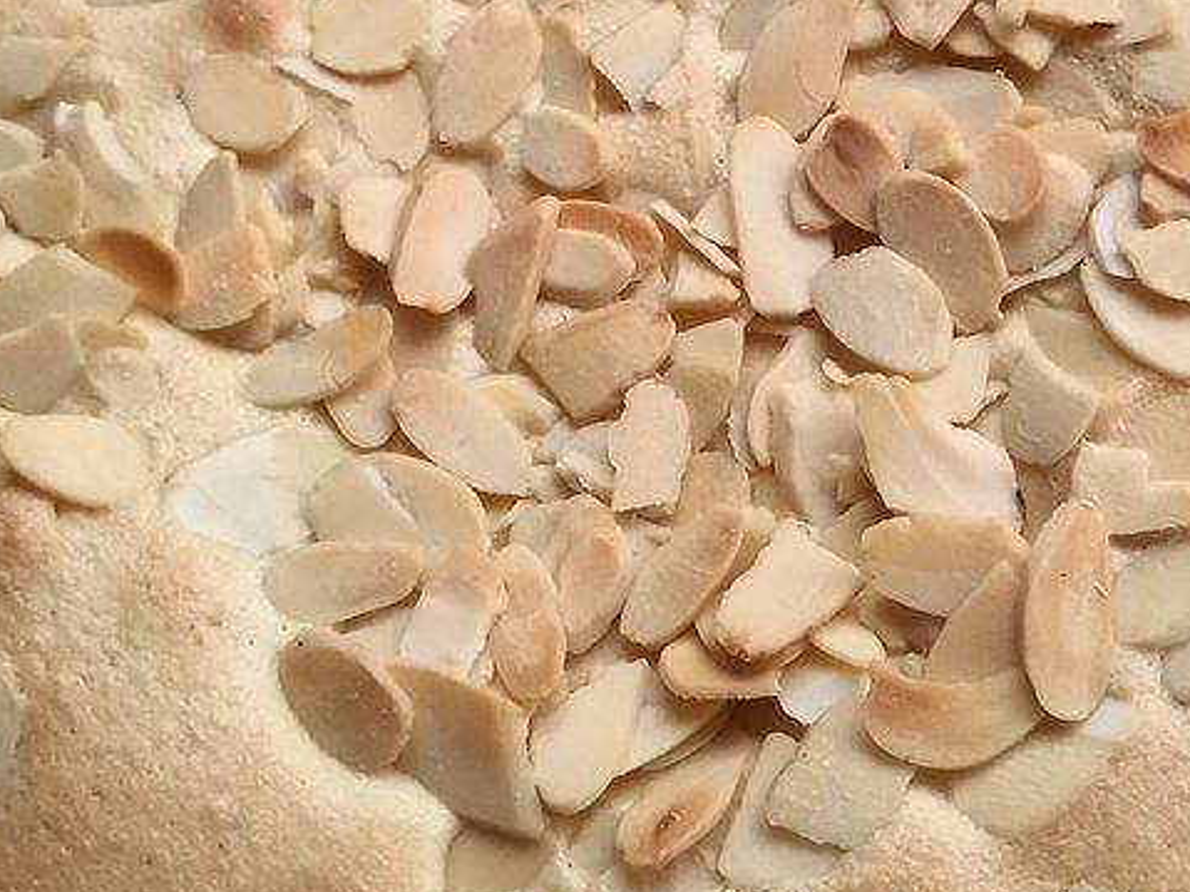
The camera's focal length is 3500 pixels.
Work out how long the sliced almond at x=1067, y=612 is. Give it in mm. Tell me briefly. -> At full length, the sliced almond at x=1067, y=612 measures close to 21 mm.
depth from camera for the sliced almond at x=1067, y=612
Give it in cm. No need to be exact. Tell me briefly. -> The depth of the sliced almond at x=1067, y=612 is 33 cm.
